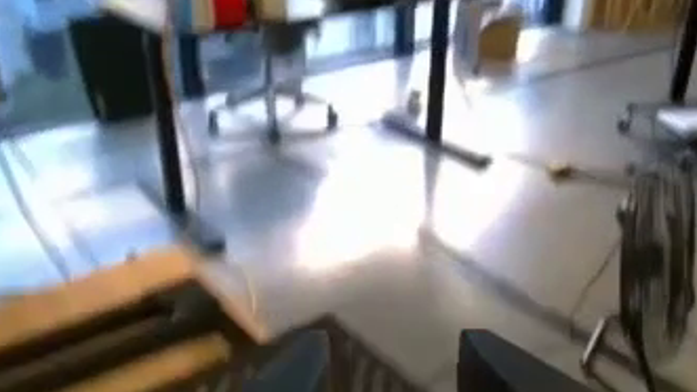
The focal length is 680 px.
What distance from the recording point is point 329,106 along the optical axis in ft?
11.891

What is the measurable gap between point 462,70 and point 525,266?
2.327 m

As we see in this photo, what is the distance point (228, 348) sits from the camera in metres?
0.646

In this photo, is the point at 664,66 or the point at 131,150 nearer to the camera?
the point at 131,150

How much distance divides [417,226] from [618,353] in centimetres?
93.1

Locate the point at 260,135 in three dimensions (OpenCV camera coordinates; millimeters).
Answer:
(-447, -299, 3482)

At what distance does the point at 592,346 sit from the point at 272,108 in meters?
2.123

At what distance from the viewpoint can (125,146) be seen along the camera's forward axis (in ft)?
11.008

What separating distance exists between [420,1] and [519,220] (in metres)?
0.925

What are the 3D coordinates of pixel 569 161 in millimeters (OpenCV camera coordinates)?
(1022, -157, 3194)

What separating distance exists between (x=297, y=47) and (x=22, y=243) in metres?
1.605

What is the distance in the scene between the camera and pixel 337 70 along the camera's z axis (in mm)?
4261

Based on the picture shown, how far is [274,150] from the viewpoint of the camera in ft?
10.881

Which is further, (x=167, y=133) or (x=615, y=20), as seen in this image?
(x=615, y=20)

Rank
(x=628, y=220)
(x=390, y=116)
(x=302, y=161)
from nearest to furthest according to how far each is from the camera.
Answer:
(x=628, y=220), (x=302, y=161), (x=390, y=116)

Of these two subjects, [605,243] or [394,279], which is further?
[605,243]

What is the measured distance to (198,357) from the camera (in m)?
0.635

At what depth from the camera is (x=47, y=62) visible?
3404mm

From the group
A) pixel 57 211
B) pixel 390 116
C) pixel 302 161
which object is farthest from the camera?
pixel 390 116

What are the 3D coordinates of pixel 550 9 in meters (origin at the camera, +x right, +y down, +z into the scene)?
(1.500, -1.378, 5.188)

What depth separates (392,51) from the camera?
4.465 m

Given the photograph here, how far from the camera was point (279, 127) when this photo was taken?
11.682 feet

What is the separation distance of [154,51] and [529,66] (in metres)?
2.880
